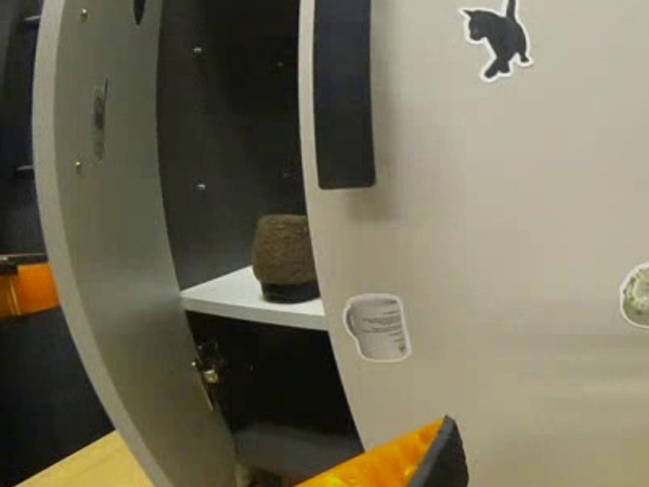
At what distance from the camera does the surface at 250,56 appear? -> 665 millimetres
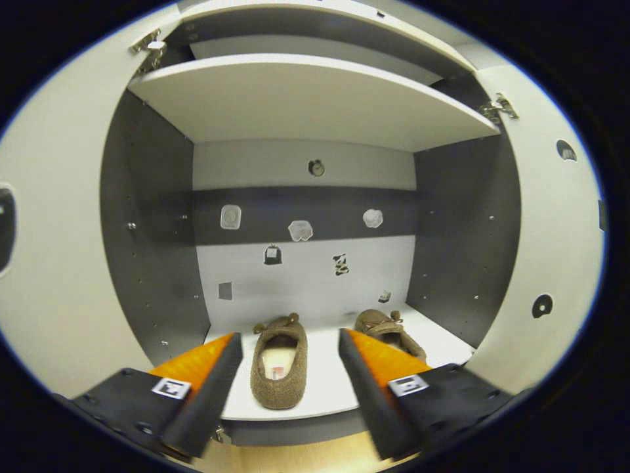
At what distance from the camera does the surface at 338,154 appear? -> 423 millimetres
